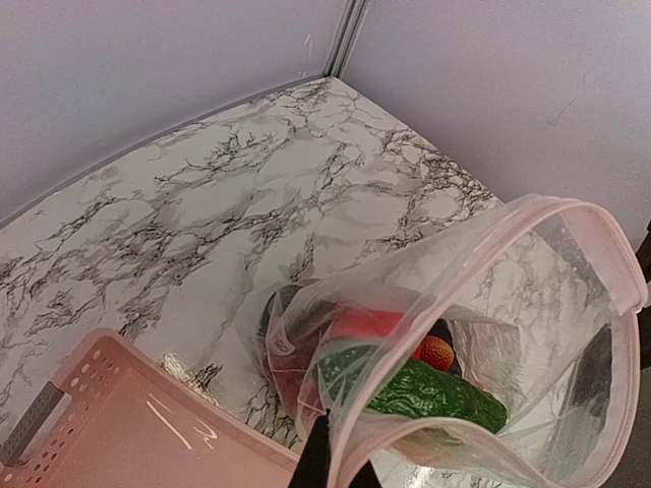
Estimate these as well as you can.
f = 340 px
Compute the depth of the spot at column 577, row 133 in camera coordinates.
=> 18.8in
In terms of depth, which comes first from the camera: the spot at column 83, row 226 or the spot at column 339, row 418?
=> The spot at column 339, row 418
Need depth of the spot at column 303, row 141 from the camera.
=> 20.8in
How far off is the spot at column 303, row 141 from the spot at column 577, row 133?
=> 19.0in
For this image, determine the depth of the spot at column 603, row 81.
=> 15.6in
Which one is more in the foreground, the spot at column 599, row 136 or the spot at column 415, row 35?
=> The spot at column 599, row 136
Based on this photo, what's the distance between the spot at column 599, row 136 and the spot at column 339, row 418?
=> 25.2in
